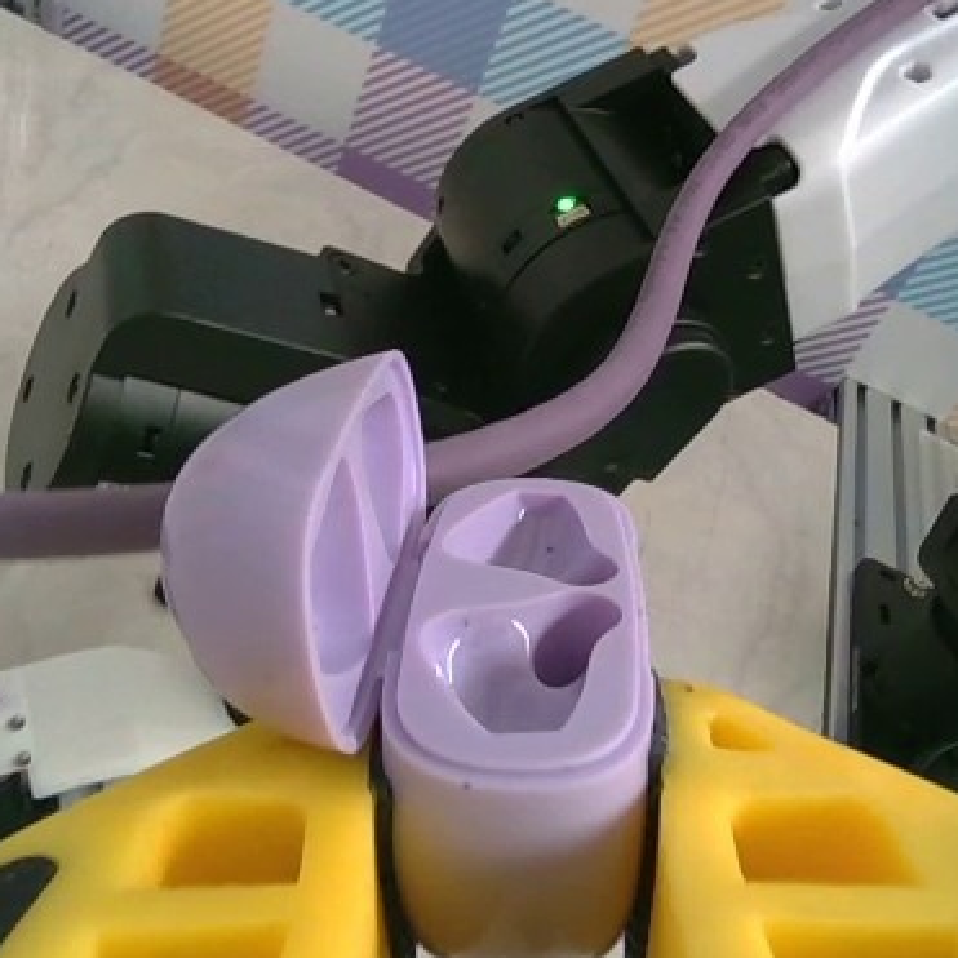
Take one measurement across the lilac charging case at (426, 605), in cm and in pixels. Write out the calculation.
Real size ≈ 4.4 cm
Edge pixels: (260, 400), (638, 867)
Size in the image = √((638 − 260)² + (867 − 400)²) = 601 px
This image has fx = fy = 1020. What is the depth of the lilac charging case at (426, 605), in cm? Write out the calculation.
Depth = focal length × real size / size in the image = 1020 × 4.4 / 601 = 7.5 cm
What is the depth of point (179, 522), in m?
0.071
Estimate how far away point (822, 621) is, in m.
0.569
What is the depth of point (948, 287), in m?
0.744
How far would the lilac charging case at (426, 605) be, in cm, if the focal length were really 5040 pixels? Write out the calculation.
Depth = focal length × real size / size in the image = 5040 × 4.4 / 601 = 36.9 cm
